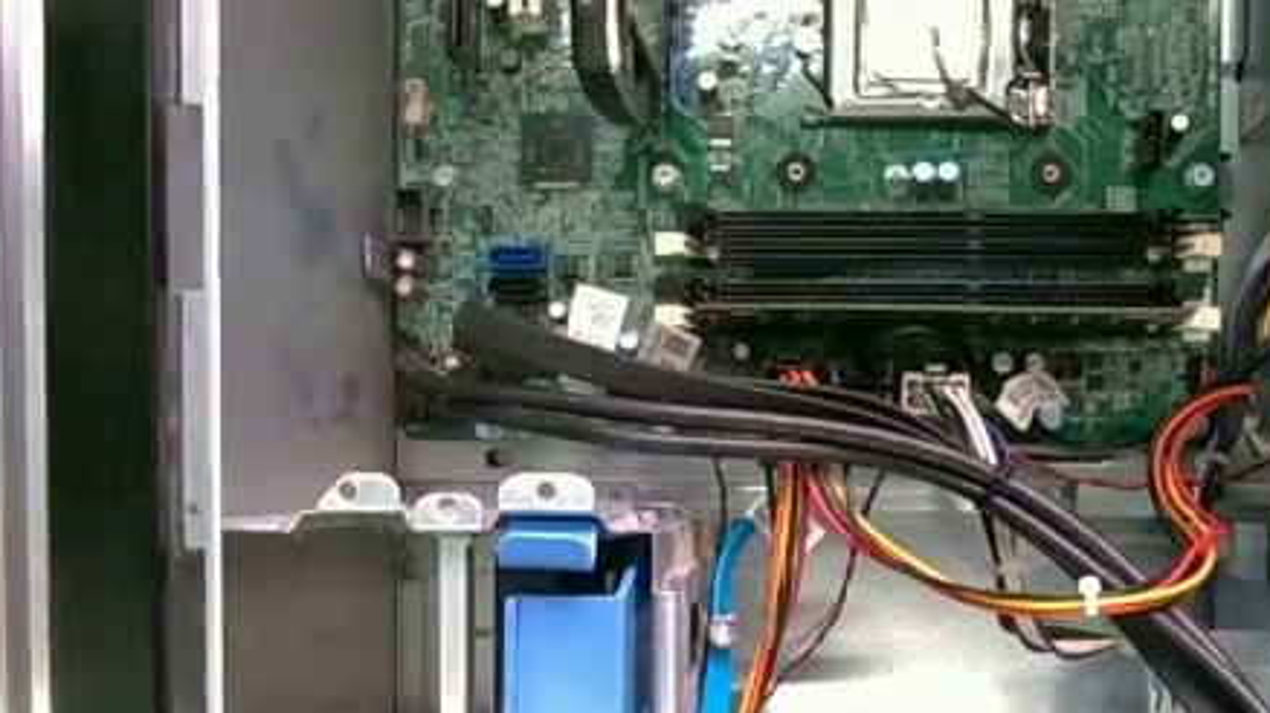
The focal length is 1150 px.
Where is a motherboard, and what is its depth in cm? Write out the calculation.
Location: (842, 97)
Edge pixels: (400, 122), (1220, 131)
Span in the image = √((1220 - 400)² + (131 - 122)²) = 820 px
True span ≈ 24.1 cm
Distance from the camera = focal length · true span / span in the image = 1150 · 24.1 / 820 = 33.8 cm
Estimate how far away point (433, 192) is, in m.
0.341
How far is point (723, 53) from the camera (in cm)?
33.8
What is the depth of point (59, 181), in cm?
18.9
